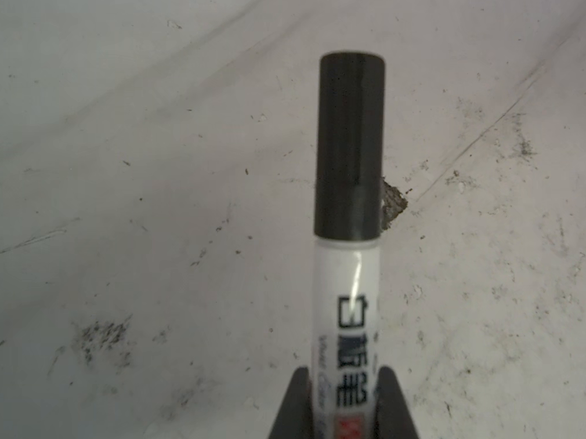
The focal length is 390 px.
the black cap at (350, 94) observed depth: 7 cm
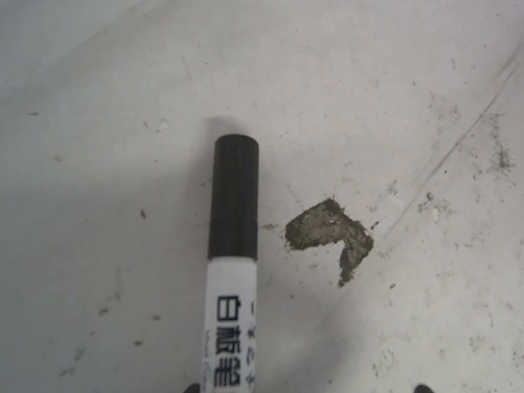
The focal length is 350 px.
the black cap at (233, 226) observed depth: 10 cm
